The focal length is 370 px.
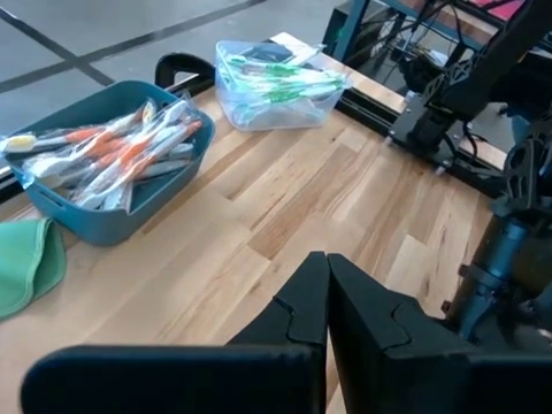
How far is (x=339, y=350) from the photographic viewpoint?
8.4cm

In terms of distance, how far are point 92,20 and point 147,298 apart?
2.729 meters

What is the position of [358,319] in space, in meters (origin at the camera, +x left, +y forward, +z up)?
(-0.015, 0.067, -0.020)

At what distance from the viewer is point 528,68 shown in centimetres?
159.0

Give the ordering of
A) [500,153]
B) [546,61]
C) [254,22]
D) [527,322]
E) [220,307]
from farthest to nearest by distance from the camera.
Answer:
[254,22]
[546,61]
[500,153]
[220,307]
[527,322]

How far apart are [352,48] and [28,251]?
1924mm

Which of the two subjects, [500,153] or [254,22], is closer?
[500,153]

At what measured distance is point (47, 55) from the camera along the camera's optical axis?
2.133m

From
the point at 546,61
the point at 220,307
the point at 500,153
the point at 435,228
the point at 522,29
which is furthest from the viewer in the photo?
the point at 546,61

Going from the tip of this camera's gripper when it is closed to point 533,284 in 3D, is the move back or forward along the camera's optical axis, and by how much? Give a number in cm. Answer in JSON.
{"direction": "forward", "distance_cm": 15.7}

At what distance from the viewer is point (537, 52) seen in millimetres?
1557

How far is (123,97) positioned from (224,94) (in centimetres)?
17.9

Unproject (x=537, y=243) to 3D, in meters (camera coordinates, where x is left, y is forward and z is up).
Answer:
(-0.198, 0.273, -0.028)

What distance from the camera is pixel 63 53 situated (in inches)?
86.15

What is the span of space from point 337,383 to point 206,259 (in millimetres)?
201

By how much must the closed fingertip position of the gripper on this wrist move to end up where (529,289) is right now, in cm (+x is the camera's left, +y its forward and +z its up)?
(-17.7, 16.3, -4.2)

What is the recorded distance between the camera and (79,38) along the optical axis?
2329mm

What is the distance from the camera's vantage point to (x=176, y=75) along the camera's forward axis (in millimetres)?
664

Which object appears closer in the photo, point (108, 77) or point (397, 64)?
point (108, 77)

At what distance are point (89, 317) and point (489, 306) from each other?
1.219 feet

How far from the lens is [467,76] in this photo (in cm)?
54.7

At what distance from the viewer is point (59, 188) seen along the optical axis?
0.413 metres

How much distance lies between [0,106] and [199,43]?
1.354m

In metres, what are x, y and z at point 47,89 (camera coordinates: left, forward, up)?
(1.172, 1.945, 0.605)

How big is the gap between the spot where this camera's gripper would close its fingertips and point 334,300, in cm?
2.5

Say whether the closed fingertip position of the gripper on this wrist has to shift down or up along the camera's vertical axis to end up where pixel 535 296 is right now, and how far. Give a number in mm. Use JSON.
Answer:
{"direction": "down", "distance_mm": 46}

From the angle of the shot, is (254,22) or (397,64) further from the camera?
(254,22)
